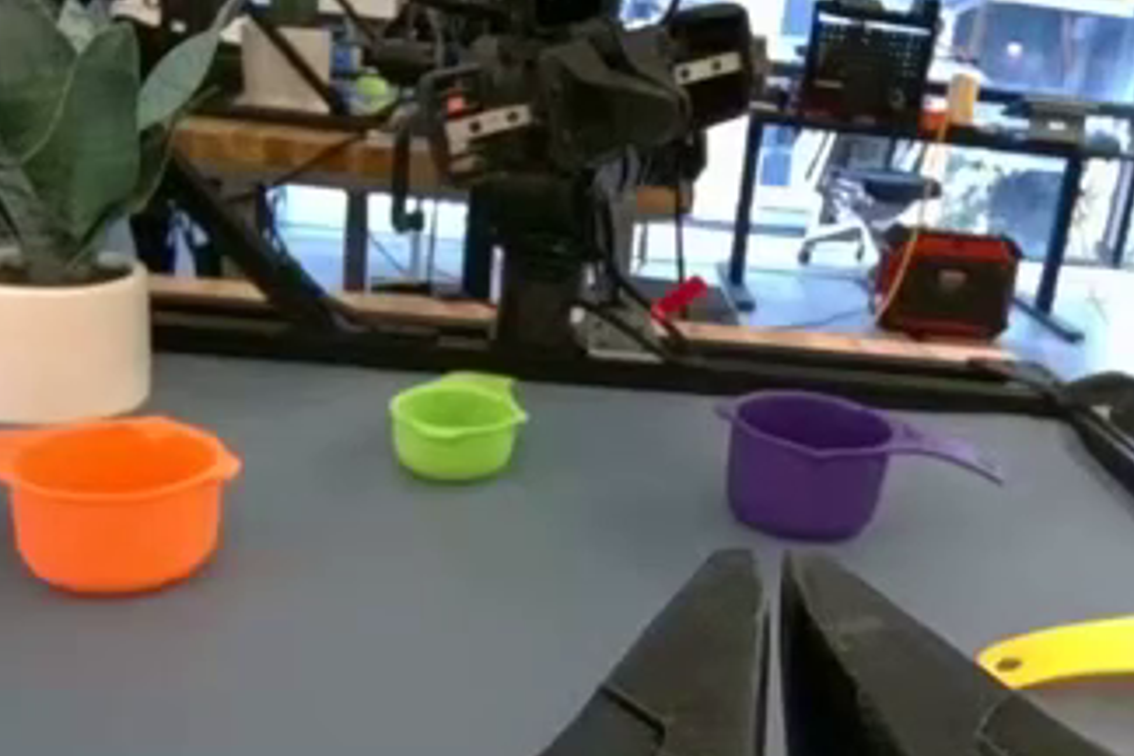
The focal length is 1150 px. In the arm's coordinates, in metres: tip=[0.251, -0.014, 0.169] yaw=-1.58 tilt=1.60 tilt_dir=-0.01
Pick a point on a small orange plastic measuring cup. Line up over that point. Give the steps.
Small orange plastic measuring cup: at (106, 526)
Spot straight below the gripper: below the image
Gap right in the image ≈ -0.204 m
Gap up in the image ≈ 0.285 m
Image right, in the arm's axes = (cos(yaw), sin(yaw)) = (cos(-1.58), sin(-1.58)) = (-0.009, -1.000)
Image up, in the arm's axes = (-sin(yaw), cos(yaw)) = (1.000, -0.009)
Move = gap right × image right + gap up × image up = -0.204 × (-0.009, -1.000) + 0.285 × (1.000, -0.009) = (0.287, 0.201) m
New position = tip + move = (0.251, -0.014) + (0.287, 0.201) = (0.538, 0.187) m
Length of the move = √(0.287² + 0.201²) = 0.350 m
Lined up before the move (within 0.02 m)? 0.350 ≥ 0.02, so no
